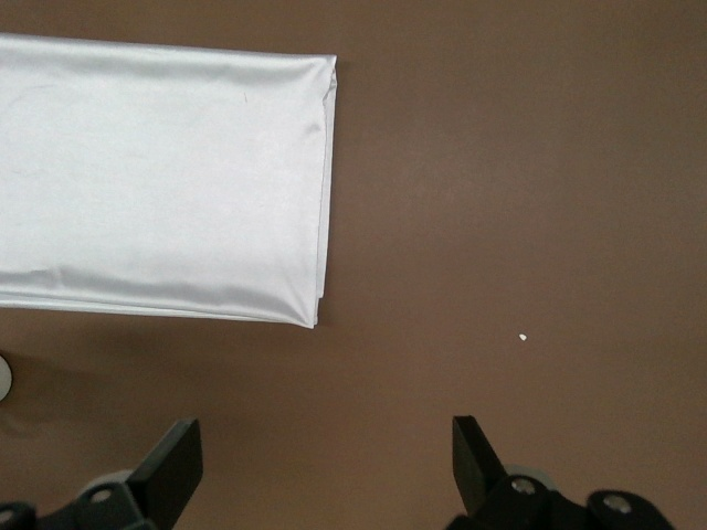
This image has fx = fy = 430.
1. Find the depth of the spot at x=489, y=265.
581 millimeters.
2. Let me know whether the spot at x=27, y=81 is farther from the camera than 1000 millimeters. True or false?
False.
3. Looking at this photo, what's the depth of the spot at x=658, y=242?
577 millimeters.
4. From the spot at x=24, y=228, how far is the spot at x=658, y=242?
855 millimeters.
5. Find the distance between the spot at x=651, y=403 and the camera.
604 millimeters.
